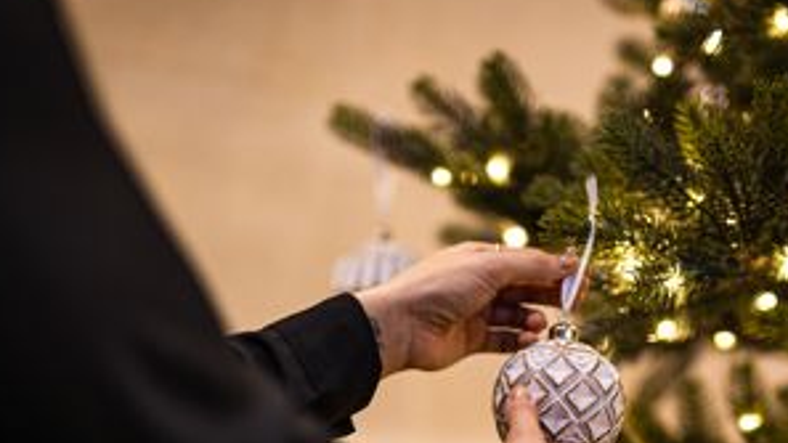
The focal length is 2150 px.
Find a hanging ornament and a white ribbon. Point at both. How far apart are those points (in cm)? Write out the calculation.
Hanging ornament: pixel (569, 378), depth ~ 123.9 cm
White ribbon: pixel (587, 250), depth ~ 130.7 cm
Offset in the image plane ~ 7.9 cm
Depth offset = 130.7 - 123.9 = 6.8 cm
Total distance = sqrt(offset in the image plane**2 + depth offset**2) = sqrt(7.9**2 + 6.8**2) = 10.4 cm
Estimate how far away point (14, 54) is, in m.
0.942
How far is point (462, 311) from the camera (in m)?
1.375
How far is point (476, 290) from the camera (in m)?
1.367
